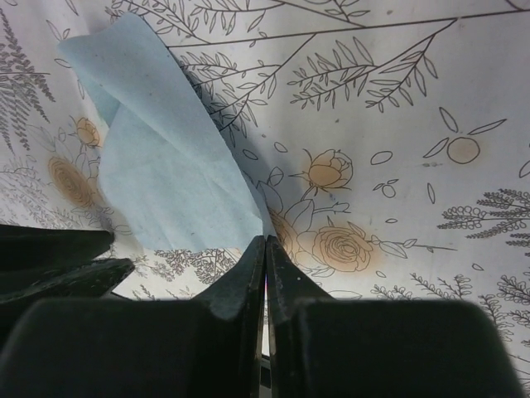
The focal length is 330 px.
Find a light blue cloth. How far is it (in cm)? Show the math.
Pixel: (170, 173)
Edges: (82, 36), (215, 247)
Size in pixels = sqrt((215 - 82)^2 + (247 - 36)^2) = 249 px
Physical size ≈ 11.7 cm
Distance from the camera = focal length * physical size / size in pixels = 330 * 11.7 / 249 = 15.5 cm
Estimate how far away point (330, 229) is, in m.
0.144
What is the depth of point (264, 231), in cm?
15.5
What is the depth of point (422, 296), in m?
0.142
